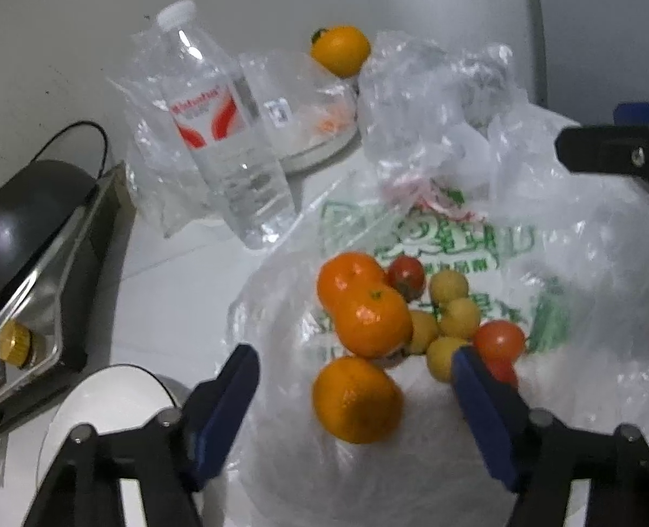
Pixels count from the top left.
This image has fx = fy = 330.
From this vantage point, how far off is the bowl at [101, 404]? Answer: It's 201 mm away.
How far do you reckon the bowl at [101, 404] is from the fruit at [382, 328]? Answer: ~227 mm
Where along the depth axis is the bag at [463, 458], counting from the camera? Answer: Maybe 130 mm.
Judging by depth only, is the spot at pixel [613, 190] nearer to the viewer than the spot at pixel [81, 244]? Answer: yes
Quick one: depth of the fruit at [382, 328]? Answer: Somewhere near 149 mm.
